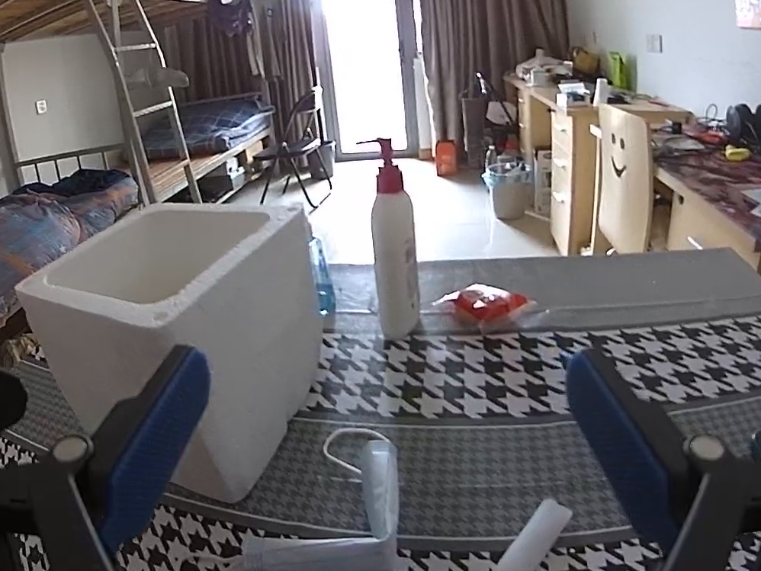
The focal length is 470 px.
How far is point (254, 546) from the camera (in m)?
0.214
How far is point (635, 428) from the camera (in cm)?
7.6
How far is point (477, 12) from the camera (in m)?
3.442
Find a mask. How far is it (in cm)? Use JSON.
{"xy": [378, 559], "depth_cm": 20.4}
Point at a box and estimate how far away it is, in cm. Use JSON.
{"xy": [172, 326], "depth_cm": 22.1}
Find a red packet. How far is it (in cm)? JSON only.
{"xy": [486, 303], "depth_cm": 46.3}
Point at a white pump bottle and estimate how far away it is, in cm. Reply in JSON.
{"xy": [396, 249], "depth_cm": 42.9}
